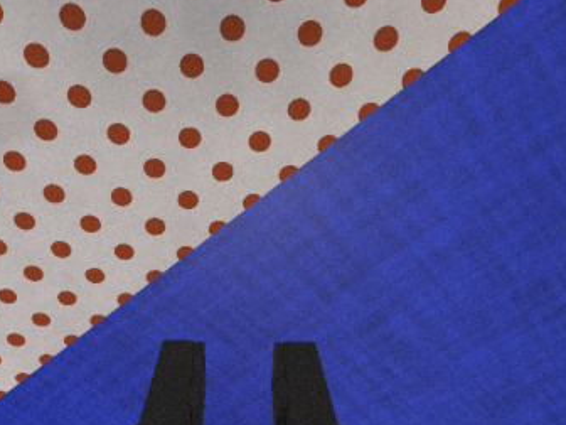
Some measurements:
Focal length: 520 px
- depth at the spot at (201, 221) (centimetres): 25.1
- the spot at (310, 238) camera range (centimetres): 26.5
- the spot at (408, 10) z-depth (centimetres): 21.6
- the spot at (442, 48) vs the spot at (420, 301) farther: spot at (420, 301)
- the spot at (403, 240) vs the spot at (334, 75) farther: spot at (403, 240)
